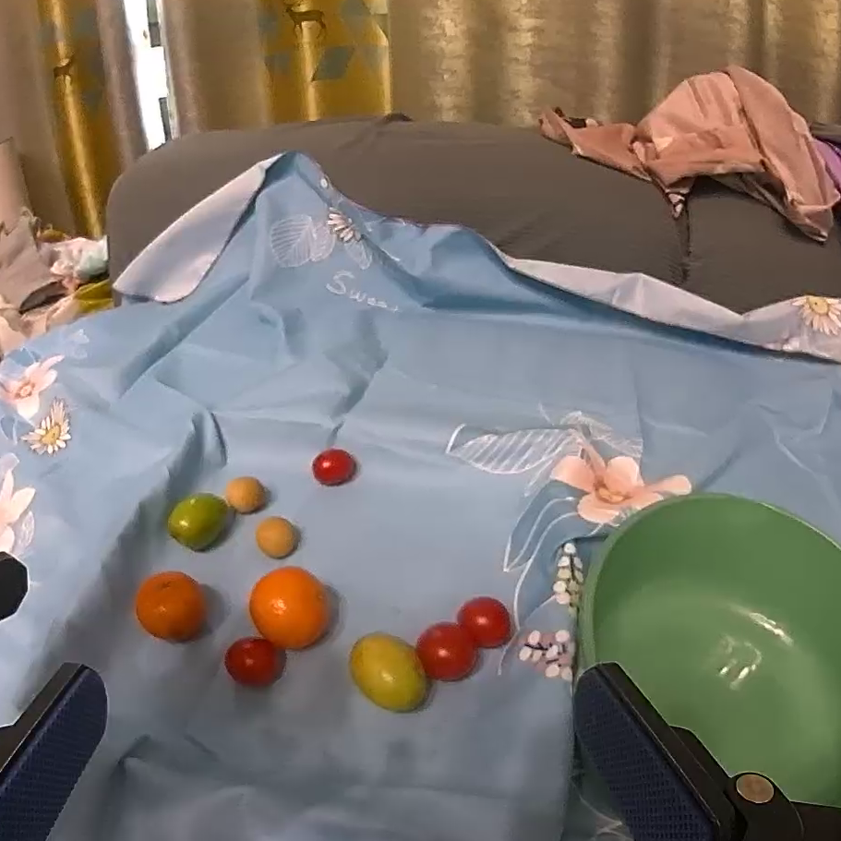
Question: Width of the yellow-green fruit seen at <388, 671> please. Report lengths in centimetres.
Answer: 3.4 centimetres.

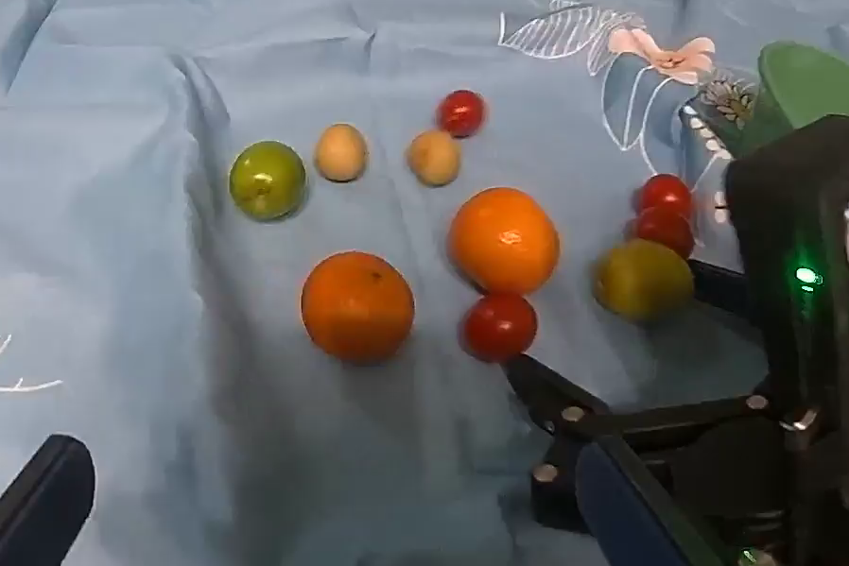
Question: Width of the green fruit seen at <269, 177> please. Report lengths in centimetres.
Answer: 3.5 centimetres.

